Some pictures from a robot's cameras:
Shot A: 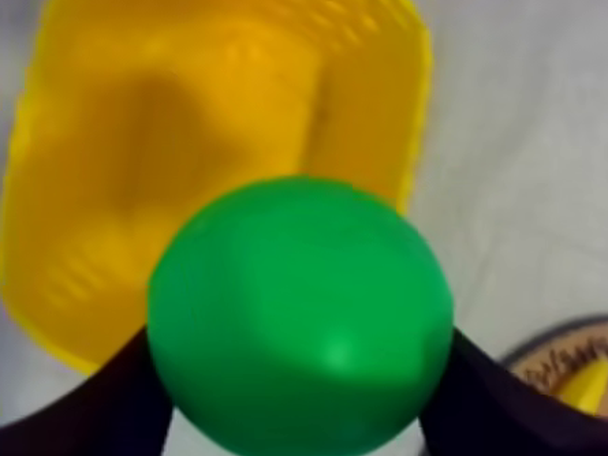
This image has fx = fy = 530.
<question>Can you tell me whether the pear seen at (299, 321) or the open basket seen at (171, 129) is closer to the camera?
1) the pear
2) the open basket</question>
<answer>1</answer>
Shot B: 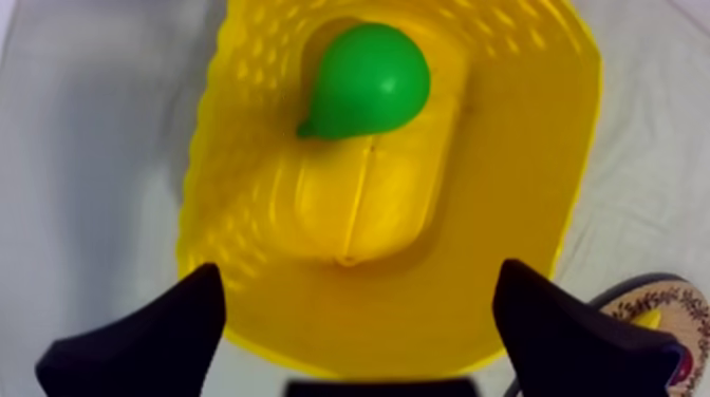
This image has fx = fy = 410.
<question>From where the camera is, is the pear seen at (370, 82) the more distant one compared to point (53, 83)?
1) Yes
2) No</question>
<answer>2</answer>
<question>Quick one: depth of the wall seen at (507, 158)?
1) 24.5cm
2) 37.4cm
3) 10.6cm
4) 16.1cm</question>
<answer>1</answer>
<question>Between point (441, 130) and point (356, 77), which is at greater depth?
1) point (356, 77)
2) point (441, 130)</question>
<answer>2</answer>
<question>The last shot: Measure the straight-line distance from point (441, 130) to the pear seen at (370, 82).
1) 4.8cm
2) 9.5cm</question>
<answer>2</answer>
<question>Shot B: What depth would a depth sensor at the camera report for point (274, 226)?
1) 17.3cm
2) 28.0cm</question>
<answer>2</answer>
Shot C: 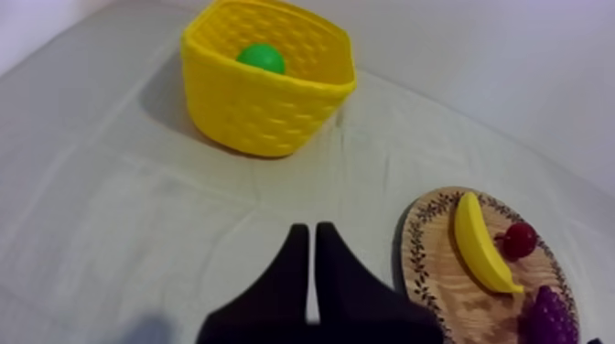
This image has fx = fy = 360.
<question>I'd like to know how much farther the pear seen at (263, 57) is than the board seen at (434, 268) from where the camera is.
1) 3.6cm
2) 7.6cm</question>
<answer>2</answer>
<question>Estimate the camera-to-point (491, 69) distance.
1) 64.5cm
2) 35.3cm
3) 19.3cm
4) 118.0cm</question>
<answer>1</answer>
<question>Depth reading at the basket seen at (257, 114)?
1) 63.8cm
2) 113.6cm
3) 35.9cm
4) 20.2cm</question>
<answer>3</answer>
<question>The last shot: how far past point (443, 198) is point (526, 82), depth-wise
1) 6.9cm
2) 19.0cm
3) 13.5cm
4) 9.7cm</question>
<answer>2</answer>
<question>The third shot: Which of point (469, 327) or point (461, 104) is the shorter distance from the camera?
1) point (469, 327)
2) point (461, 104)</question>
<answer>1</answer>
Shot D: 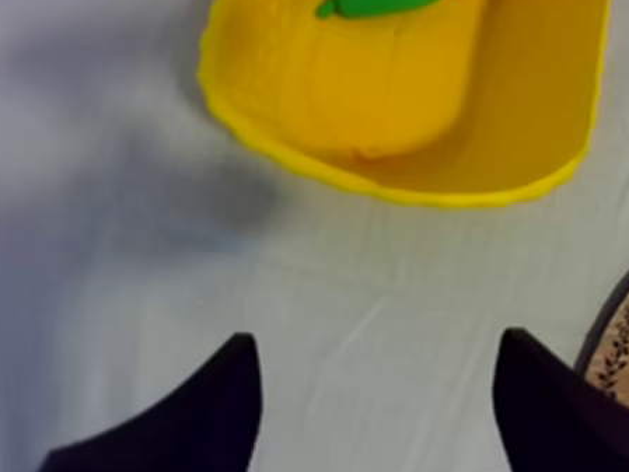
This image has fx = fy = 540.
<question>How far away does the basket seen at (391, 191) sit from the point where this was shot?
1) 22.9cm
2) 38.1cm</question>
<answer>1</answer>
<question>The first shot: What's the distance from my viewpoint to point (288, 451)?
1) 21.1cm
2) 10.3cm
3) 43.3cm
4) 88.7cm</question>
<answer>2</answer>
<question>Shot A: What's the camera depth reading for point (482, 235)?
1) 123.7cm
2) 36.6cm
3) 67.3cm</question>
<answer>2</answer>
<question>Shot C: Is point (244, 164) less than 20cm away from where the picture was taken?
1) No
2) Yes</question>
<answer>1</answer>
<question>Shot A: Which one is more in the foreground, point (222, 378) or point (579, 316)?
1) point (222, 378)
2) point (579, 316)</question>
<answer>1</answer>
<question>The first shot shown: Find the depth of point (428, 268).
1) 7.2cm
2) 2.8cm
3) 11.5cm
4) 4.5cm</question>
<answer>3</answer>
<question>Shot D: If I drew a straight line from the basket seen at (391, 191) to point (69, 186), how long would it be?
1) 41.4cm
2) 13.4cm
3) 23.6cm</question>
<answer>3</answer>
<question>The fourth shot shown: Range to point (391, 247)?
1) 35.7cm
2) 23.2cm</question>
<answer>1</answer>
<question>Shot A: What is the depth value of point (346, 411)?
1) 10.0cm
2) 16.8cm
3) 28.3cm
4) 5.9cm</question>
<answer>1</answer>
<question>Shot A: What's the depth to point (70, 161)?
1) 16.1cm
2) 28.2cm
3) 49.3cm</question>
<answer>2</answer>
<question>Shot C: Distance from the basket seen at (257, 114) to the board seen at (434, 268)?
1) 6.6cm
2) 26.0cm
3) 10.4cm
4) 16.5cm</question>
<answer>2</answer>
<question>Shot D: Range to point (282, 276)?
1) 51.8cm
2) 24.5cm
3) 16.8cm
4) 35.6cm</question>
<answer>4</answer>
